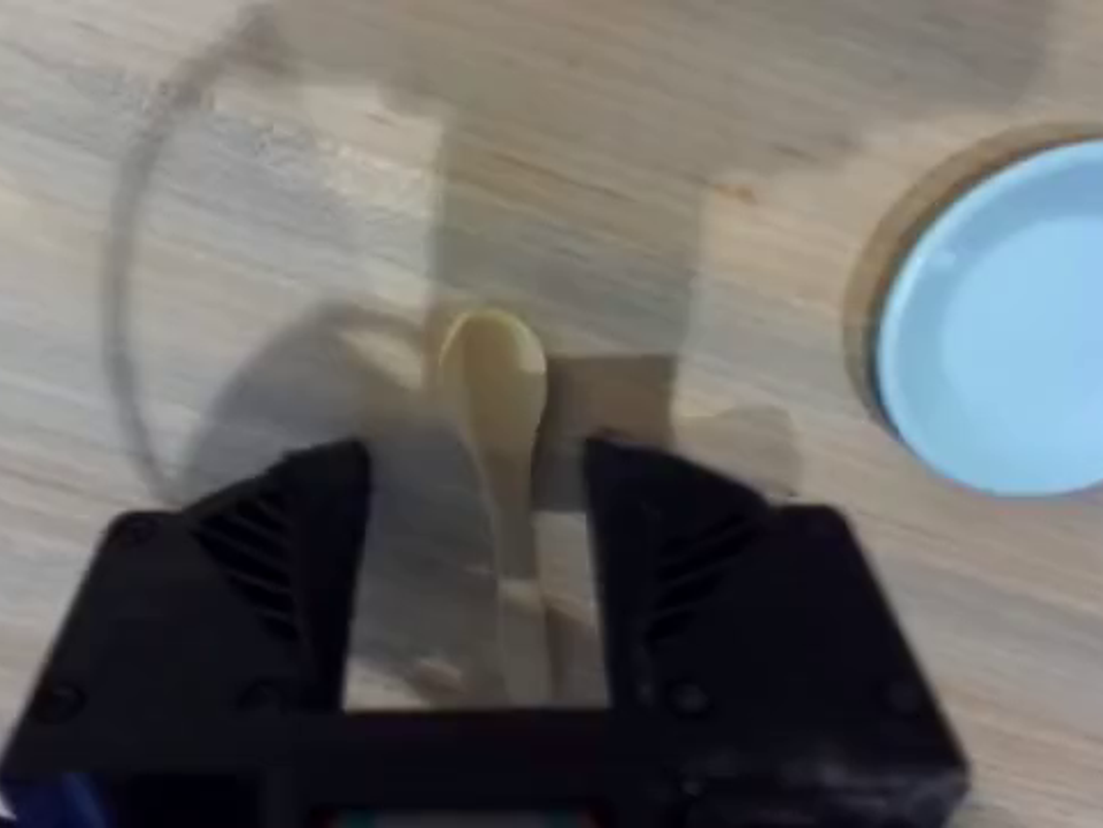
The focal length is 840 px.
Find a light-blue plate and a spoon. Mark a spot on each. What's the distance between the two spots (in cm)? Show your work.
Light-blue plate: at (1042, 311), depth ≈ 18.7 cm
Spoon: at (495, 415), depth ≈ 19.9 cm
Difference across the image ≈ 12.3 cm
Depth difference = 19.9 − 18.7 = 1.2 cm
Total distance = √(difference across the image² + depth difference²) = √(12.3² + 1.2²) = 12.4 cm
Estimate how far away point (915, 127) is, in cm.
17.8
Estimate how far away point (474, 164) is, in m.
0.182
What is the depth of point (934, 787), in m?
0.101
